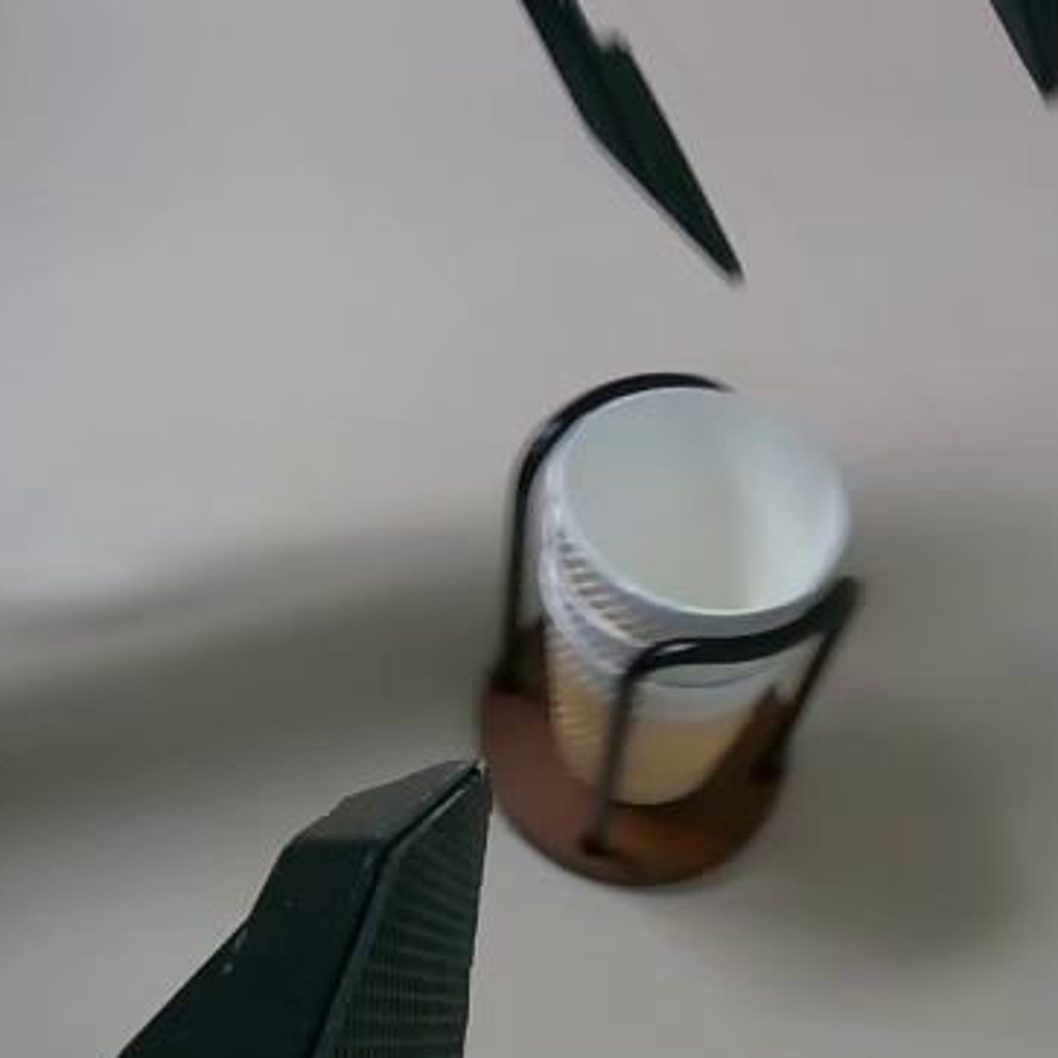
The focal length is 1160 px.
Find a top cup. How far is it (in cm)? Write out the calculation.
Location: (698, 517)
Opposite edges: (551, 521), (847, 502)
Size in the image = sqrt((847 - 551)^2 + (521 - 502)^2) = 297 px
Actual size ≈ 7.3 cm
Distance = focal length * actual size / size in the image = 1160 * 7.3 / 297 = 28.5 cm
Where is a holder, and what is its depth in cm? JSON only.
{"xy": [622, 843], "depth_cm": 37.5}
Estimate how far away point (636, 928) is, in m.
0.369
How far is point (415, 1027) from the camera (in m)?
0.078
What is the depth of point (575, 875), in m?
0.373
